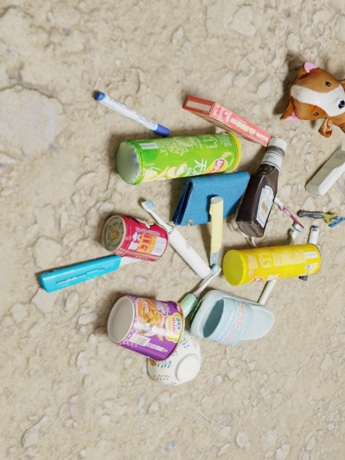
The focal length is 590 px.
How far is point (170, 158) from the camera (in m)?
0.936
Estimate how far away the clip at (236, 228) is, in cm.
116.7
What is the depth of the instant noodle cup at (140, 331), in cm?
101.6
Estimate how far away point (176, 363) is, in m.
1.098
